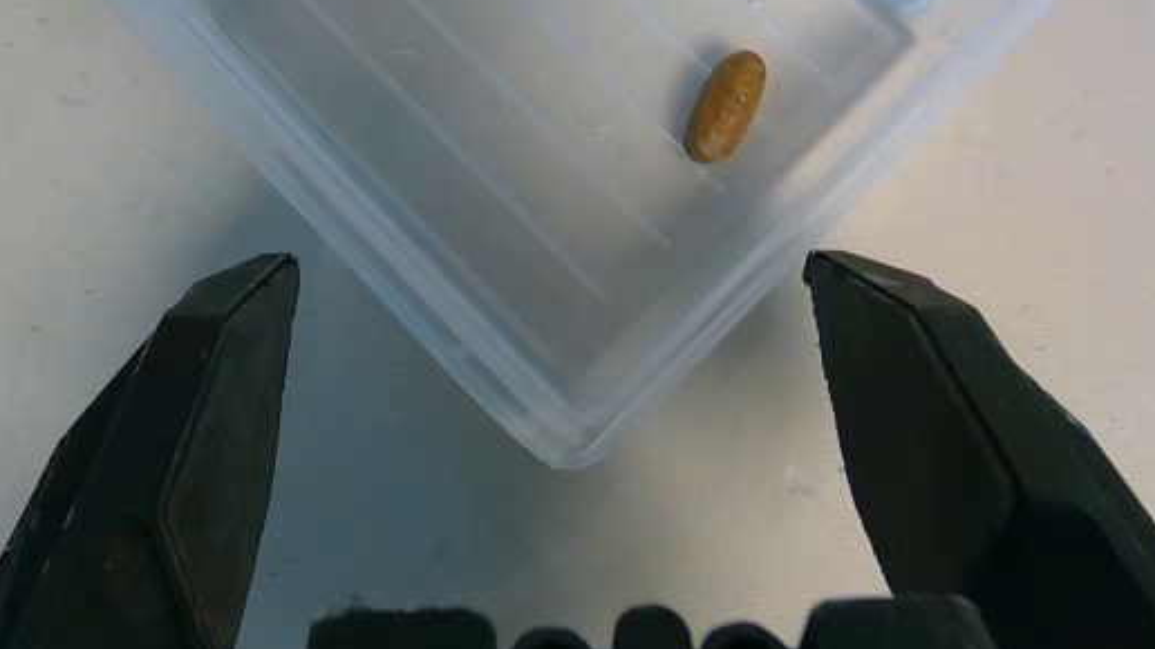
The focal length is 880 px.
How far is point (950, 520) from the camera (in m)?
0.09
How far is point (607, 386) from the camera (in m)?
0.14
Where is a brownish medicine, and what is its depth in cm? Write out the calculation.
Location: (726, 104)
Endpoints: (699, 160), (753, 52)
Span in pixels = √((753 − 699)² + (160 − 52)²) = 121 px
Real span ≈ 2.0 cm
Distance from the camera = focal length × real span / span in pixels = 880 × 2.0 / 121 = 14.5 cm
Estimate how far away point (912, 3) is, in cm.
15.1
